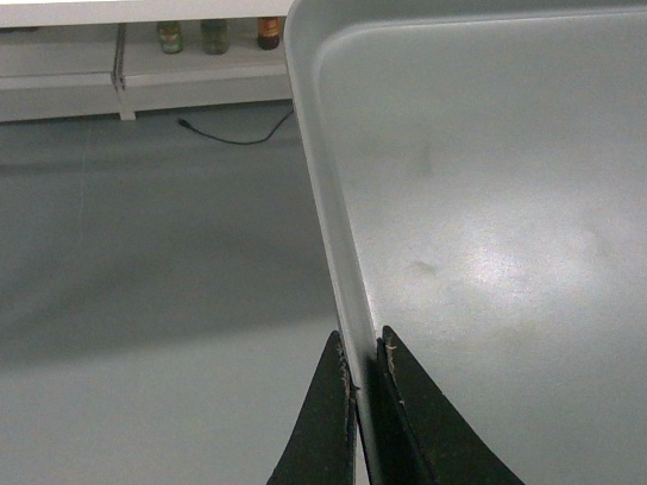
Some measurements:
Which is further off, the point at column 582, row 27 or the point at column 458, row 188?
point at column 582, row 27
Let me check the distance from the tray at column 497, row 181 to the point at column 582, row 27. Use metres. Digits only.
0.077
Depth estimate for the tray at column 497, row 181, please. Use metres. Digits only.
0.129
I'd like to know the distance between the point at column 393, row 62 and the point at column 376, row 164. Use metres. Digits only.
0.040
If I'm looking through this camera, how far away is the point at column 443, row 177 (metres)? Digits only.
0.128
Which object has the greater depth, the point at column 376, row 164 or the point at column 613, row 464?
point at column 376, row 164
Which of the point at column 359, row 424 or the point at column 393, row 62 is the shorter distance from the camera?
point at column 359, row 424
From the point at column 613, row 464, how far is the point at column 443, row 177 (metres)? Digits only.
0.074
